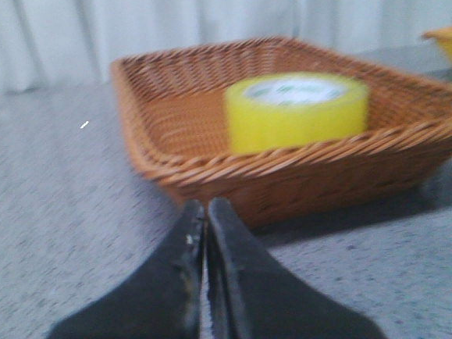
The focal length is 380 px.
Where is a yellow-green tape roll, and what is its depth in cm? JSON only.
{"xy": [294, 108], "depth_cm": 26.5}
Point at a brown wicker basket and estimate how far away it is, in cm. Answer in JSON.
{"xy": [172, 90], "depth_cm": 48.6}
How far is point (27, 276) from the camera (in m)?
0.225
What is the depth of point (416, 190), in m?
0.275
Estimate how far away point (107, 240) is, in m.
0.249
